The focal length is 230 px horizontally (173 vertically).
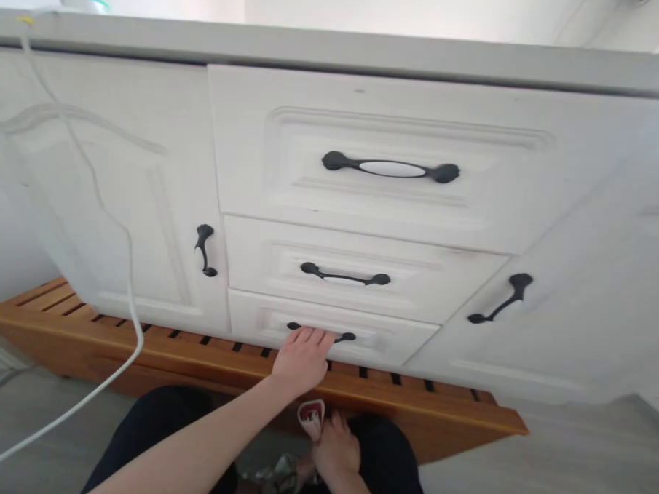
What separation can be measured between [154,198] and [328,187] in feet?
0.863

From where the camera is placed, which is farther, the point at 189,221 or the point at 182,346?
the point at 182,346

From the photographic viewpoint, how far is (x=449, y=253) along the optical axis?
12.76 inches

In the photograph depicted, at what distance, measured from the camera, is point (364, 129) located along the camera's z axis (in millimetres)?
217

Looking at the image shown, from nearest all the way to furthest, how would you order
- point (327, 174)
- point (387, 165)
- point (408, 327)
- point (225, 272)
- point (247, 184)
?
point (387, 165), point (327, 174), point (247, 184), point (225, 272), point (408, 327)

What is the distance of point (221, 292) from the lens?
0.429 m

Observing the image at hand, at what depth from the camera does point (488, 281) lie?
0.359 metres

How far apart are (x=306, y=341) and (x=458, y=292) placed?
279 millimetres

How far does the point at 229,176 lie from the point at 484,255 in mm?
357

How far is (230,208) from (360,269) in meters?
0.226

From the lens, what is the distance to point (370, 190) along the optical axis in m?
0.257

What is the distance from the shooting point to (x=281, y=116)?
0.712 ft

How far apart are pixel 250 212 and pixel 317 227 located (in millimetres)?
96

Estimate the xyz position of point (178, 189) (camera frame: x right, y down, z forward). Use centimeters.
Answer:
(-21.2, -10.8, 29.2)

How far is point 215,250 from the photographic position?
0.361 meters

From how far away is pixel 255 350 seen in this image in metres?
0.570

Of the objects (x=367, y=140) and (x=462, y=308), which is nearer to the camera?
(x=367, y=140)

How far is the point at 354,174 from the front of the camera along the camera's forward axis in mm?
244

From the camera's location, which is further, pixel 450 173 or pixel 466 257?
pixel 466 257

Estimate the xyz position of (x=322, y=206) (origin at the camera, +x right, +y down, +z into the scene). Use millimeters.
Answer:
(-10, -66, 279)

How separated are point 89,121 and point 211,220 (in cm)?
20.4

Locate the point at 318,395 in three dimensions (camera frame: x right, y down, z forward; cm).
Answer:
(-3.0, 46.7, 53.9)

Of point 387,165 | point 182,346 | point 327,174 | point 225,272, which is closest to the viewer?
point 387,165
